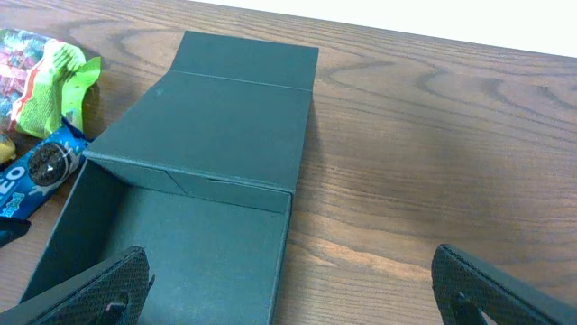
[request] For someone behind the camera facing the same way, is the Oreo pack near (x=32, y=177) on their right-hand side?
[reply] no
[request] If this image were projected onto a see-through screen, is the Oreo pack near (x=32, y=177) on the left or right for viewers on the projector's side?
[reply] left
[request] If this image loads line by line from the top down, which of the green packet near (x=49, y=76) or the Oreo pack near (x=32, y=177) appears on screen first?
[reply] the green packet
